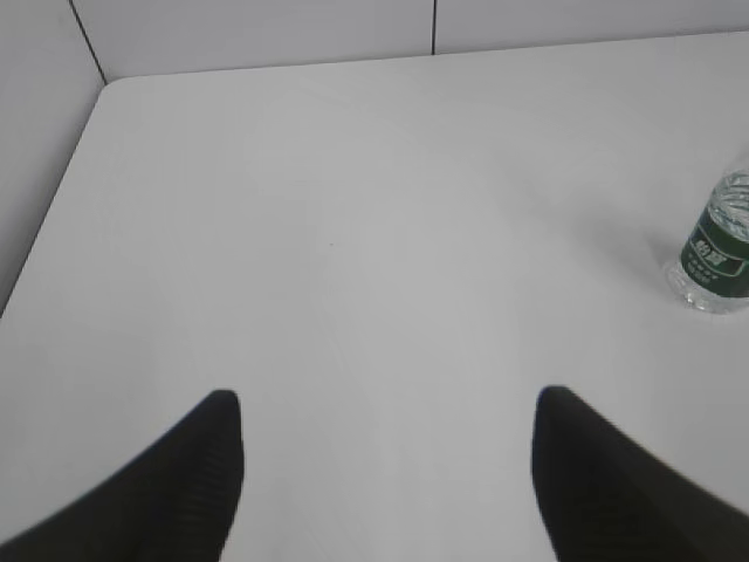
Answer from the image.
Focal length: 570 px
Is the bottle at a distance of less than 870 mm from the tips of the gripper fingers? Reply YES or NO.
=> YES
